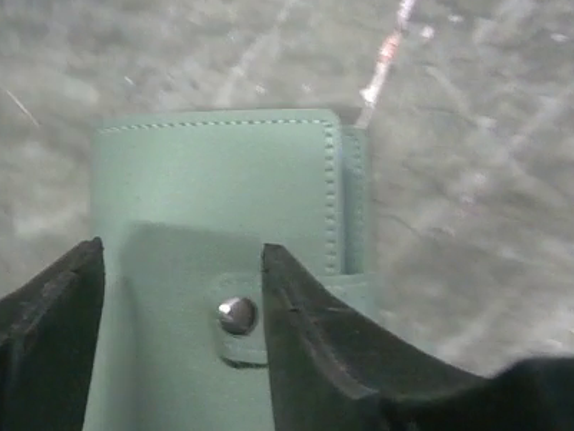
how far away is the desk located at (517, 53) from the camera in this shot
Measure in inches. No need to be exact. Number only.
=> 7
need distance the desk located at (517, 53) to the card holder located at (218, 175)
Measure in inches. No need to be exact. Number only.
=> 4
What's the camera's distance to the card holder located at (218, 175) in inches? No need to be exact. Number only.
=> 6
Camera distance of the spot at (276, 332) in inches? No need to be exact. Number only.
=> 5
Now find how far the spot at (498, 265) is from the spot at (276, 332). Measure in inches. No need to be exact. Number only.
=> 3
